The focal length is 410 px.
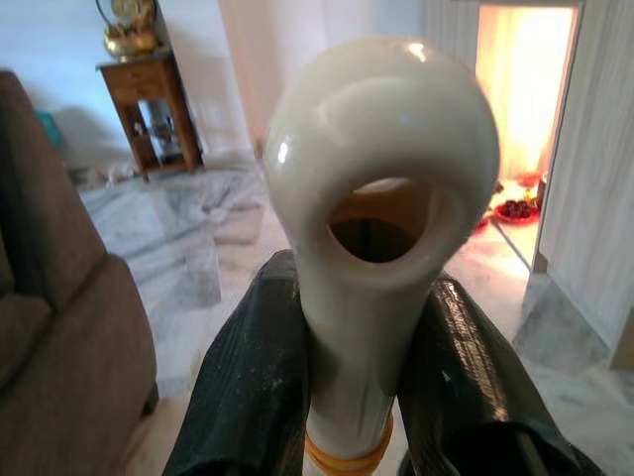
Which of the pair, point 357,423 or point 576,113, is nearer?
point 357,423

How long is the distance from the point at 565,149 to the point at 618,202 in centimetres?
23.8

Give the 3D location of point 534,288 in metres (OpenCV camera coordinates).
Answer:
(0.615, 0.150, 1.169)

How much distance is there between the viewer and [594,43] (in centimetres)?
86.4

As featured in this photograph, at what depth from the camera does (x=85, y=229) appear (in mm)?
816

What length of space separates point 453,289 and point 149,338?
95.1 centimetres

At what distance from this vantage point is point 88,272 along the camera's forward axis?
0.805 meters

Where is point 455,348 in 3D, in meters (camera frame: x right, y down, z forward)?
(0.021, 0.018, 0.064)

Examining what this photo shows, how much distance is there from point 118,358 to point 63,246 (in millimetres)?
246

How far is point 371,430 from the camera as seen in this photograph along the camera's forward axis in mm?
90

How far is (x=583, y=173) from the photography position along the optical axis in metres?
0.935

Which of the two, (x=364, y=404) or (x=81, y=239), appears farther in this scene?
(x=81, y=239)

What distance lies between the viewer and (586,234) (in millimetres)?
951

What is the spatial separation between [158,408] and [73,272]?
403 millimetres

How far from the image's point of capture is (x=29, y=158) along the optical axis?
775 mm

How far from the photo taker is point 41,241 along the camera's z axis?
30.50 inches

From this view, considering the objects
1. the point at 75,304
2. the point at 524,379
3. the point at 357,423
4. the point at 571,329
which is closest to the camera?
the point at 524,379

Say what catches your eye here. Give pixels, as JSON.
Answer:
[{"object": "broom", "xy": [381, 198]}]
